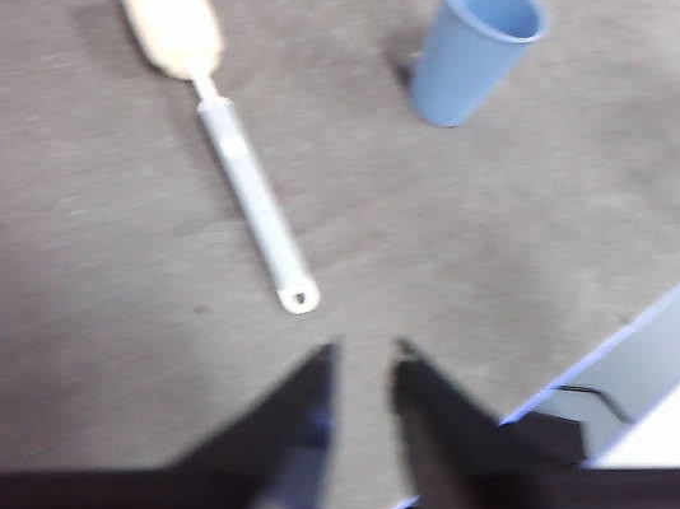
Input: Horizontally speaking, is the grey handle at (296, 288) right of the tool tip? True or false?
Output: false
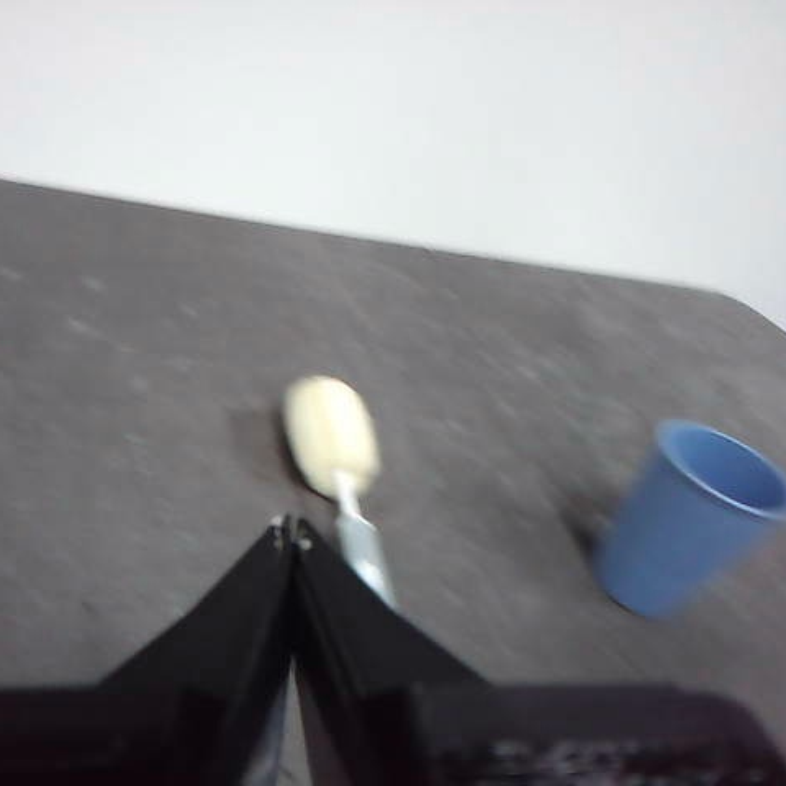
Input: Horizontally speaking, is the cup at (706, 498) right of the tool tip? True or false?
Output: true
